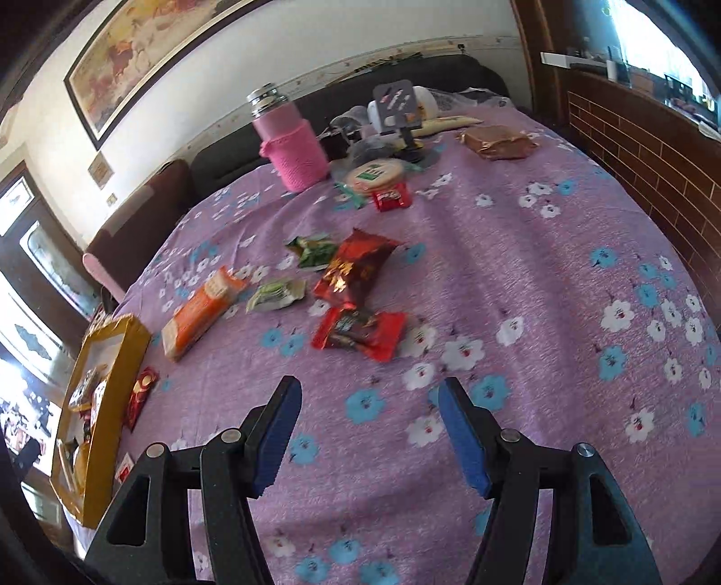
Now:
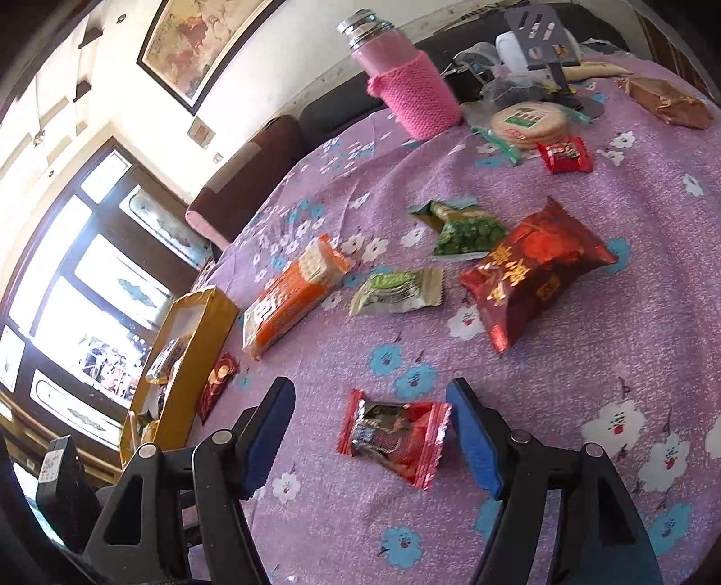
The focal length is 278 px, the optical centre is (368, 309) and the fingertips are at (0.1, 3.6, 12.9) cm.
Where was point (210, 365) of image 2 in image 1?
[132, 380]
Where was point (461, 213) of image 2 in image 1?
[316, 242]
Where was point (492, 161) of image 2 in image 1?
[344, 207]
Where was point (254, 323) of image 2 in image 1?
[172, 334]
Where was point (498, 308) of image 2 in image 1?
[338, 293]
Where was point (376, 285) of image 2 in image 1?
[262, 291]
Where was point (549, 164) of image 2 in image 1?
[378, 205]
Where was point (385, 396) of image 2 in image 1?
[274, 358]
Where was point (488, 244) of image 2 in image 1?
[331, 258]
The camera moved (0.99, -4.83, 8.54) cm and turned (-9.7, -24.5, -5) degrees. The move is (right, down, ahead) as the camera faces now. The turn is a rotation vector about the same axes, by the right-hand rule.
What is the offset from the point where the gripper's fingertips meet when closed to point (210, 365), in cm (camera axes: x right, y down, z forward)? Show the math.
Match in image 1: (132, 380)
Lens distortion: too large to triangulate
Depth ≈ 29.3 cm
Right of the camera ≈ -19.1 cm
Down from the camera ≈ 6.7 cm
From the fingertips = (right, down, depth) - fingertips = (-19.1, 6.7, 29.3) - (0.1, 3.6, 12.9) = (-19.2, 3.1, 16.4) cm
If I closed now, would that point be between the fingertips? no
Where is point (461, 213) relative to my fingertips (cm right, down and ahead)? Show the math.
Match in image 1: (316, 242)
Lens distortion: too large to triangulate
Depth ≈ 14.4 cm
Right of the camera ≈ 5.3 cm
Down from the camera ≈ -5.4 cm
From the fingertips = (right, down, depth) - fingertips = (5.3, -5.4, 14.4) - (0.1, 3.6, 12.9) = (5.2, -9.0, 1.5) cm
If I closed now, would that point be between the fingertips? no
